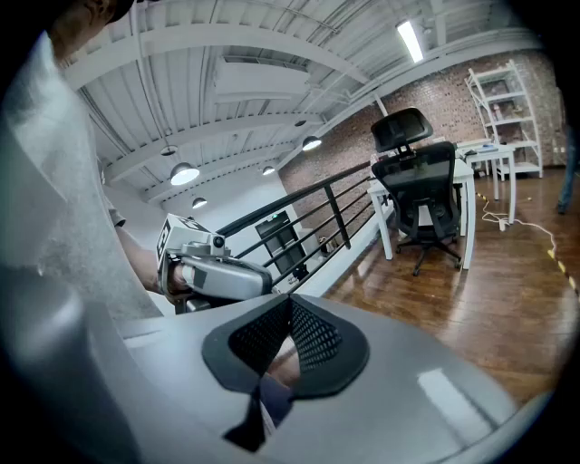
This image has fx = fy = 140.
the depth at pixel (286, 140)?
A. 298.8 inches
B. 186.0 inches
B
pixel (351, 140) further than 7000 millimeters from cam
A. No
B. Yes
A
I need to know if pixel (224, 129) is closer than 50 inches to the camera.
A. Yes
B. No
B
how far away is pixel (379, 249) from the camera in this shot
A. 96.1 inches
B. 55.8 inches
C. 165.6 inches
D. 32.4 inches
B
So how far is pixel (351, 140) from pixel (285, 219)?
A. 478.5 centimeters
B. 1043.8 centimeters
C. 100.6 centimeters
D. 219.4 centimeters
A
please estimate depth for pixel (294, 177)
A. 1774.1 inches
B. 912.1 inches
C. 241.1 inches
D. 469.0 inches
C
